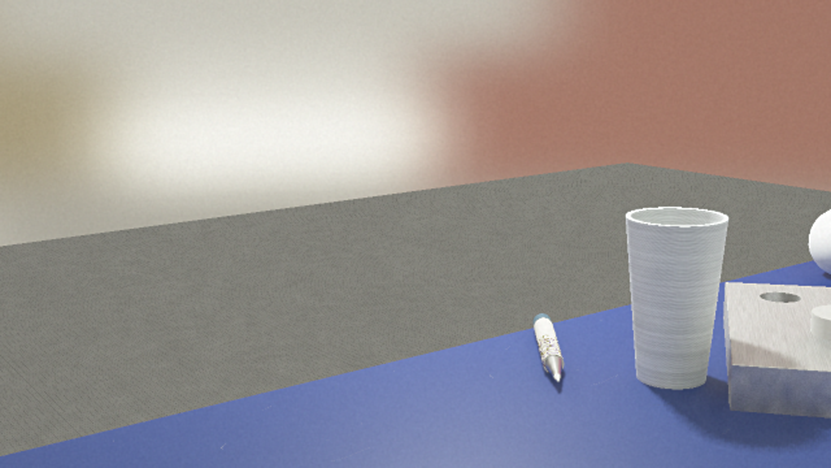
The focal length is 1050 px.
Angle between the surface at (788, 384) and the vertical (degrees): 0 deg
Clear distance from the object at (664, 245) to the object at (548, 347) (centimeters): 4.9 cm
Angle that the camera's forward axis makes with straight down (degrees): 78 deg
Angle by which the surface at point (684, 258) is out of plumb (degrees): 5 deg
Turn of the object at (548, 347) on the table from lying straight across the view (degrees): 88 deg
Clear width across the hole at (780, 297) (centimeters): 3.0 cm
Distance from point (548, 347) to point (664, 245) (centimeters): 12.3 cm
